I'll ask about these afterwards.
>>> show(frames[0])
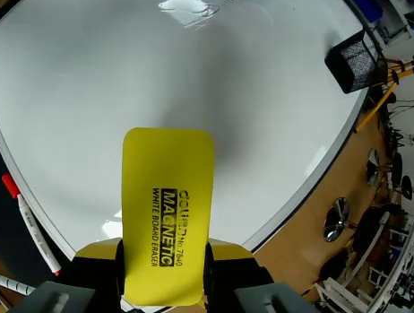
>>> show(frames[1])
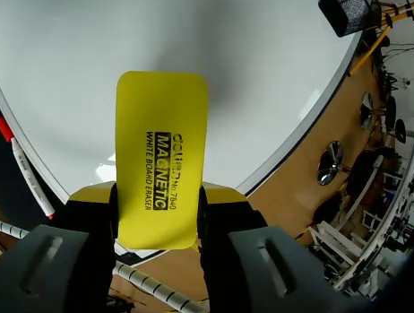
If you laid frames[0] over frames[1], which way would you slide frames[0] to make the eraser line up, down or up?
Up
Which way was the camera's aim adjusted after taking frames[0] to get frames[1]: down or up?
Down
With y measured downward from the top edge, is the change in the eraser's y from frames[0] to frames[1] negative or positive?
Negative
